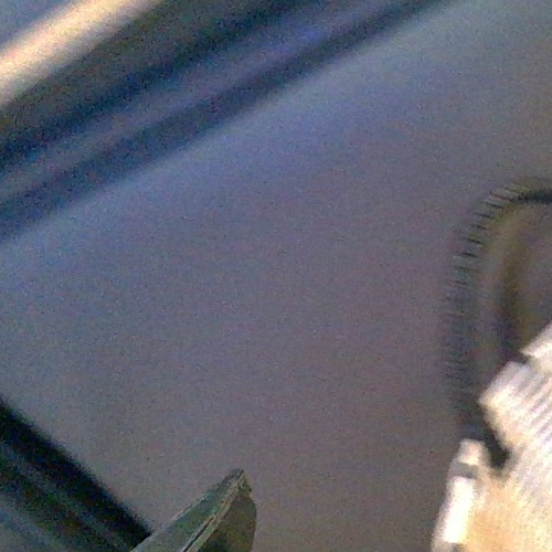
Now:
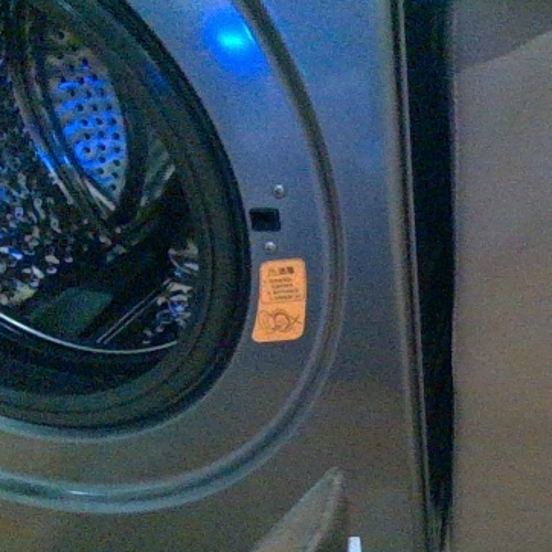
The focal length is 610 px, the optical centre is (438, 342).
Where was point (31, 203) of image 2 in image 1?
out of view
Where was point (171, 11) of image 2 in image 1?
out of view
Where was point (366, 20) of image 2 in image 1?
out of view
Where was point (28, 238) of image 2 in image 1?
out of view
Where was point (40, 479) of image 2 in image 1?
out of view
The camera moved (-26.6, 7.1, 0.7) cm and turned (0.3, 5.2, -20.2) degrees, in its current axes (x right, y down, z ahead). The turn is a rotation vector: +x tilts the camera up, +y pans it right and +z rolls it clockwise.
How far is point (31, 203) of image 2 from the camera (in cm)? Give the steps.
Same point in image 1: out of view, so can't triangulate
Depth ≈ 77.9 cm
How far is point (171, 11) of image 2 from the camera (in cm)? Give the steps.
Same point in image 1: out of view, so can't triangulate
Depth ≈ 30.4 cm
